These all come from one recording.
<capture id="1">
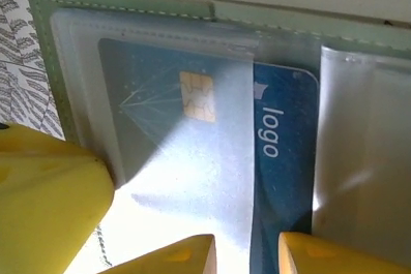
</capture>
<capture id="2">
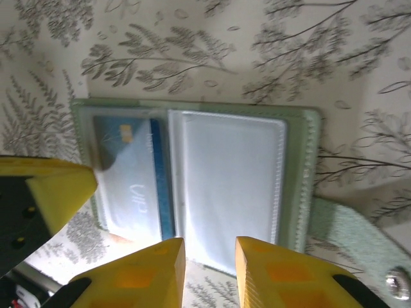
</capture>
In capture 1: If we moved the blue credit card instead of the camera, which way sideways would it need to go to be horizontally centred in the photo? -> left
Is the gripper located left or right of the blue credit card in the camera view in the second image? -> right
